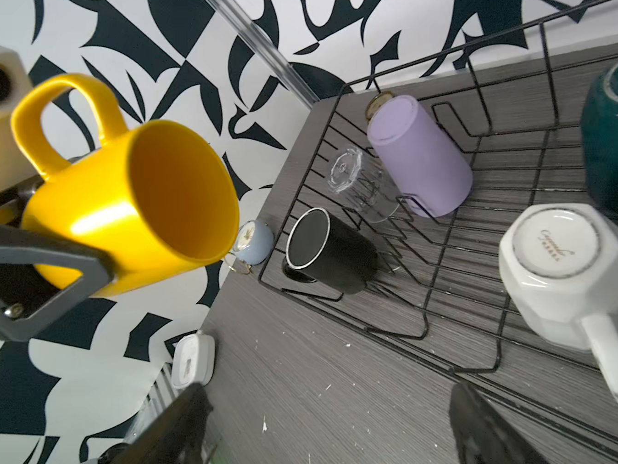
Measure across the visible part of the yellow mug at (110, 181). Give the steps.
Real span ≈ 12.6 cm
Endpoints: (22, 100), (202, 265)
Span in the image = √((202 − 22)² + (265 − 100)²) = 244 px
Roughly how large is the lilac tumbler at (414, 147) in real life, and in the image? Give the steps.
Real span ≈ 14.6 cm
Endpoints: (386, 101), (453, 209)
Span in the image = √((453 − 386)² + (209 − 101)²) = 127 px
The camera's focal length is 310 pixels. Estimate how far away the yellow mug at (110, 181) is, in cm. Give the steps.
Depth = focal length × real span ÷ span in the image = 310 × 12.6 ÷ 244 = 16.0 cm
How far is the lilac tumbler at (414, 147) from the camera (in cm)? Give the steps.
Depth = focal length × real span ÷ span in the image = 310 × 14.6 ÷ 127 = 35.6 cm
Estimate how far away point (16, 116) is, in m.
0.165
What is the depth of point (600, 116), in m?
0.219
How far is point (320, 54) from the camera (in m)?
0.710
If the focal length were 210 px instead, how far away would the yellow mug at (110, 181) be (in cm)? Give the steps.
Depth = focal length × real span ÷ span in the image = 210 × 12.6 ÷ 244 = 10.8 cm
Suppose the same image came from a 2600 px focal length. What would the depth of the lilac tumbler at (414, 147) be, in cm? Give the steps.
Depth = focal length × real span ÷ span in the image = 2600 × 14.6 ÷ 127 = 298.9 cm
